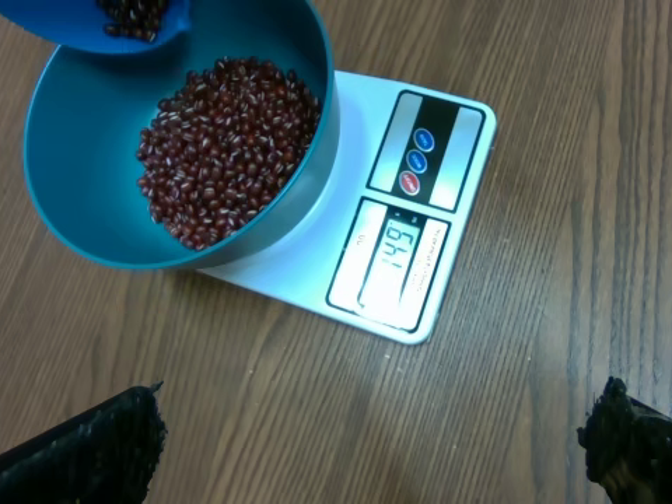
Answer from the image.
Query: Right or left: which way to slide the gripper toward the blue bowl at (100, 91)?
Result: Pretty sure it's left.
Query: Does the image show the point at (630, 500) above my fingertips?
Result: No.
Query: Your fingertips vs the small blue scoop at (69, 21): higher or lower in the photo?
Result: In the photo, the fingertips appear lower than the small blue scoop at (69, 21).
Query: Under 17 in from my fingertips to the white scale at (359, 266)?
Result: yes
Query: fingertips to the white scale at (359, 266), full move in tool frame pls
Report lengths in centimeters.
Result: The fingertips will meet the white scale at (359, 266) after a gripper-frame move of 1.4 cm left, 5.2 cm down and 16.5 cm forward.
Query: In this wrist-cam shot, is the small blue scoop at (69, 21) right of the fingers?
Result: no
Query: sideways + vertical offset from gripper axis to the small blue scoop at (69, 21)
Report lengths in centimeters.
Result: The gripper should go 16.6 cm left and 7.8 cm up.
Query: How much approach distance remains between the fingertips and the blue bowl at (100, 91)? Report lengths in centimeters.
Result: 20.6 cm along the approach axis.
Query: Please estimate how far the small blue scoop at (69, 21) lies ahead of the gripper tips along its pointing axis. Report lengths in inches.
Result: About 7.7 in along the axis.
